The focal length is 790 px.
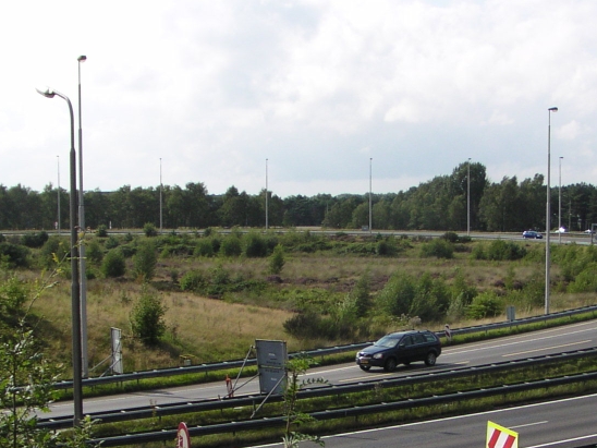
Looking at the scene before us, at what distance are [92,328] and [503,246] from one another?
168ft

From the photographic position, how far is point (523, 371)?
2808 centimetres

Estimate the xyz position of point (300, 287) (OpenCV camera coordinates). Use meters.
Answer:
(0.13, 4.82, 59.56)

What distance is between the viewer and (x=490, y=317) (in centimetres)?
4682

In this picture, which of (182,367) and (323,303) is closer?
(182,367)

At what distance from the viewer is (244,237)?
79.2m

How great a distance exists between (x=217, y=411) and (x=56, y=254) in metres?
18.4

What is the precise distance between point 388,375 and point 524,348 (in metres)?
7.98

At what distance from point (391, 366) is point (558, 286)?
37391mm

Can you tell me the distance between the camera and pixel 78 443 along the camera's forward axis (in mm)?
5324

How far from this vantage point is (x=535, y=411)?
23710 millimetres

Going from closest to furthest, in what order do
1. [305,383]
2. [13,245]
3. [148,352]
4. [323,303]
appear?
[305,383] → [148,352] → [323,303] → [13,245]

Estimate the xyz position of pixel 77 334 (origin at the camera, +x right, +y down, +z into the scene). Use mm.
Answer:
(-4024, 2019, 14356)

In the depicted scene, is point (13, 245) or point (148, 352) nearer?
point (148, 352)

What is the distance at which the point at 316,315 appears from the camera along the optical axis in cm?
4132

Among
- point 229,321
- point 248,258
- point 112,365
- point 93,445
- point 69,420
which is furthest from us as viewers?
point 248,258

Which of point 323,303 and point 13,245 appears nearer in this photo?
point 323,303

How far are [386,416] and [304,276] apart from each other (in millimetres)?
43293

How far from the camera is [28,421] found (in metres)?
4.99

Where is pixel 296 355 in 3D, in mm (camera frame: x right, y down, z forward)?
(-12, 983, 5817)

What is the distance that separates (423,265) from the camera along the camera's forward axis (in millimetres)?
73680

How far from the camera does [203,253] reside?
7544 centimetres

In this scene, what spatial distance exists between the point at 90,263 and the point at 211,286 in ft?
31.1
